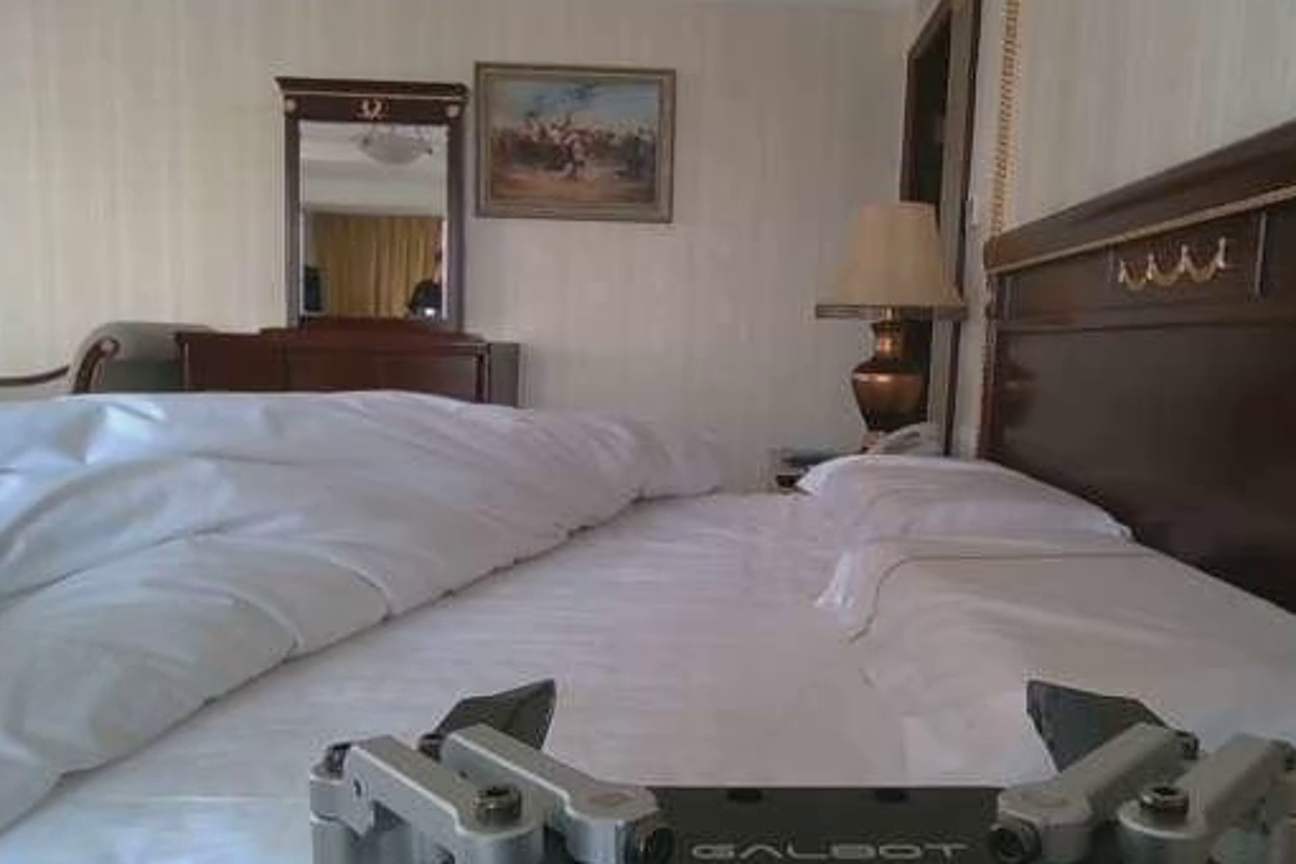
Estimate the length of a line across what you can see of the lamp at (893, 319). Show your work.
True size ≈ 57.7 cm
Edge pixels: (858, 214), (923, 407)
Size in the image = √((923 - 858)² + (407 - 214)²) = 204 px
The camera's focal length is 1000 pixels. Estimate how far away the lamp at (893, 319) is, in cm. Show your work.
Distance = focal length · true size / size in the image = 1000 · 57.7 / 204 = 282.8 cm
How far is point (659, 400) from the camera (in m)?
4.163
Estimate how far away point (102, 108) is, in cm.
398.0
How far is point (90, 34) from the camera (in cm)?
394.3
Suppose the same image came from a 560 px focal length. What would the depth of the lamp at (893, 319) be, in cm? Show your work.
Distance = focal length · true size / size in the image = 560 · 57.7 / 204 = 158.4 cm
